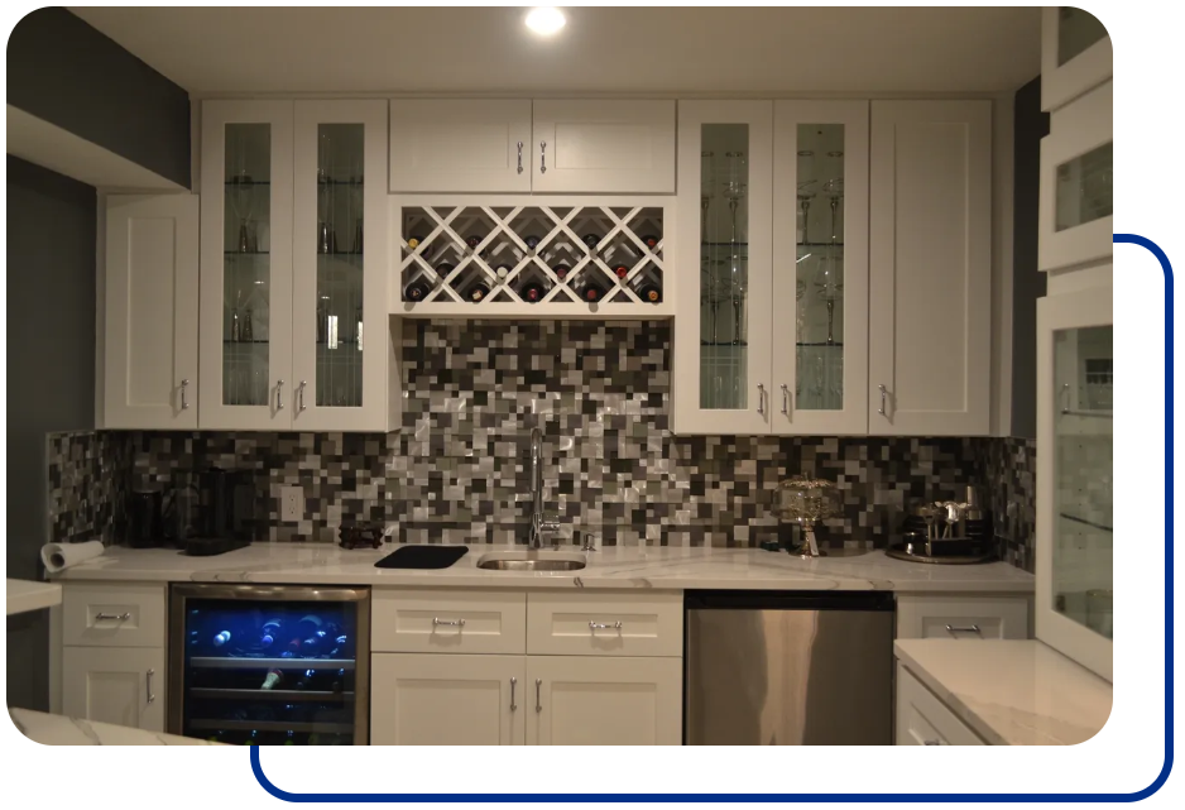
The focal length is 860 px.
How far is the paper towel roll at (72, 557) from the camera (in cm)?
261.7
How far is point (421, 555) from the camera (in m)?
2.81
